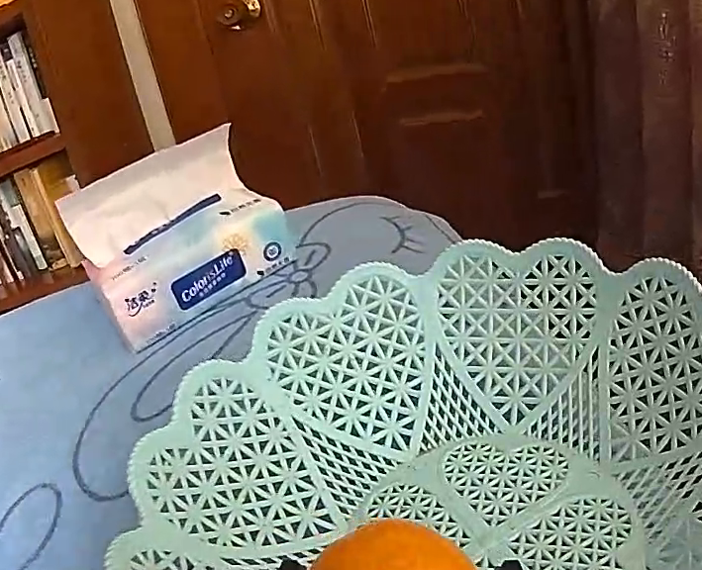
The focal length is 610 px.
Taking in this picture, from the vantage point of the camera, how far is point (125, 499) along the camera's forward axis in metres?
0.248

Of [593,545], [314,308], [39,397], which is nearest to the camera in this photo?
[593,545]

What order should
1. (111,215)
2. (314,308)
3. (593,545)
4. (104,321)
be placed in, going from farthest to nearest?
(104,321), (111,215), (314,308), (593,545)

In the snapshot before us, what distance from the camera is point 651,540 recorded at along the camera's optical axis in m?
0.168

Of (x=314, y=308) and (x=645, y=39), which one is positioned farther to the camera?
(x=645, y=39)

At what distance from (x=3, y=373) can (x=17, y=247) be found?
87.6 centimetres

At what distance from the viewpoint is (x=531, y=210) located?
113.2cm

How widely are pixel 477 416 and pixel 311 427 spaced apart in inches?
2.60

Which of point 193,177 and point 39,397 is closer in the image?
point 39,397

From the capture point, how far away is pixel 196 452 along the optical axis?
0.664 ft

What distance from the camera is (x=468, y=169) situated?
1120 mm

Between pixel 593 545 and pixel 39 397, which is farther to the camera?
pixel 39 397

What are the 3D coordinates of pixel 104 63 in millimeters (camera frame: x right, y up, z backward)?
(-456, 435, -1030)

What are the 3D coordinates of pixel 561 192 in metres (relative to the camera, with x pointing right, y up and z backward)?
(0.392, 0.189, -1.107)

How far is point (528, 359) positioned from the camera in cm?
23.5

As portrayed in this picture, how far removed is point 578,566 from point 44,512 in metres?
0.238

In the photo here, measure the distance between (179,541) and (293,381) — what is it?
82mm

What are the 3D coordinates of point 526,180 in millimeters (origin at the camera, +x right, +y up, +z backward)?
(323, 206, -1111)

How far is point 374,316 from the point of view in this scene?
0.822 feet

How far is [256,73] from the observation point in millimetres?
1093

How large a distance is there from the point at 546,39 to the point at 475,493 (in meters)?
0.993

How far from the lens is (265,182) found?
3.900ft

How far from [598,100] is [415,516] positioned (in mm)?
793
